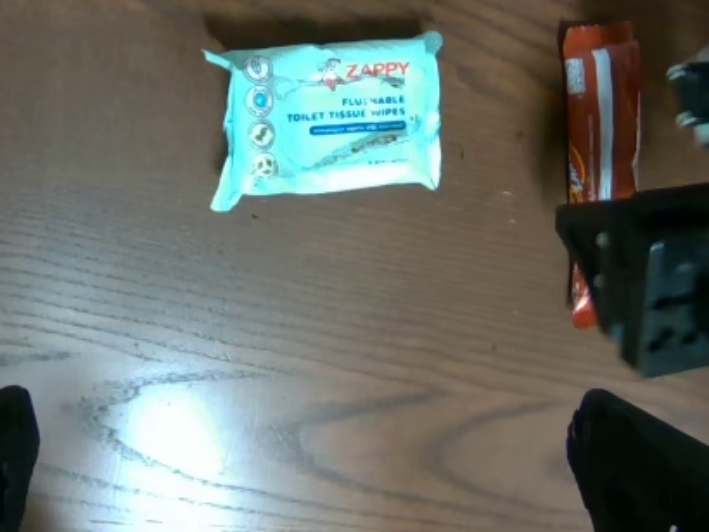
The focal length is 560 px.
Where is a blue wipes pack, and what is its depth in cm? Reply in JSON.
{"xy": [332, 125], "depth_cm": 27.5}
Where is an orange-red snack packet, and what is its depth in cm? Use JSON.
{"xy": [600, 54], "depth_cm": 33.0}
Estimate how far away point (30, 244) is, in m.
0.285
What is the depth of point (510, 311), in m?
0.352
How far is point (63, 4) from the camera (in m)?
0.269
